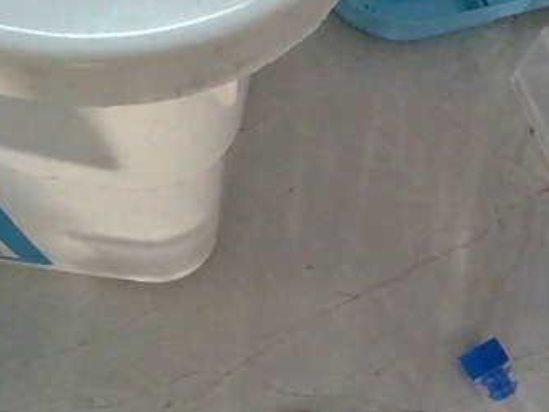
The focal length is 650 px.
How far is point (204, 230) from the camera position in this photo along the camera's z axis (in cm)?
19.6

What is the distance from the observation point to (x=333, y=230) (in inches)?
9.79

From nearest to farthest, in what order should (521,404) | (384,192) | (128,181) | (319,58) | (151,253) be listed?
(128,181) → (151,253) → (521,404) → (384,192) → (319,58)

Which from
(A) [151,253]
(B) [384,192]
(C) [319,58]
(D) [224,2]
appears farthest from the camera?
(C) [319,58]

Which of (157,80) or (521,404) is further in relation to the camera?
(521,404)

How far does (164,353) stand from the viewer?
0.23m

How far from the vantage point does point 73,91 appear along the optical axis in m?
0.08

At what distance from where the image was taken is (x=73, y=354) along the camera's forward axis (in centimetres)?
22.5

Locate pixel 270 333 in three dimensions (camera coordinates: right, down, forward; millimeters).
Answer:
(-1, 46, 232)

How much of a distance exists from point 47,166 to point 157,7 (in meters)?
0.07

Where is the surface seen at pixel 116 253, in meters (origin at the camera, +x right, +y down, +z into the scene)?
(-0.046, 0.014, 0.196)

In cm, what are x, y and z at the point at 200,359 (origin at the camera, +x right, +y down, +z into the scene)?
(-2.5, 5.4, 22.6)

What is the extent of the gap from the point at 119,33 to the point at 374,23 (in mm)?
223

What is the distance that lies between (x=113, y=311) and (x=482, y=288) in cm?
13.6

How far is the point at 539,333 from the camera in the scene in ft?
0.78

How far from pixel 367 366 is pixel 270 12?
176mm

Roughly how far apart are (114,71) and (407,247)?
19.0 cm

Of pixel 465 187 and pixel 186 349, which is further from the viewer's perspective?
pixel 465 187

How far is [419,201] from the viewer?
0.840 feet

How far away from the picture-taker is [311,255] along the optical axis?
244 millimetres

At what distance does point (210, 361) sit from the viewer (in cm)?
22.6

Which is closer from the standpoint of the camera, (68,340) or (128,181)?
(128,181)

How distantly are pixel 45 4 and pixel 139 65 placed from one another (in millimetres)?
11
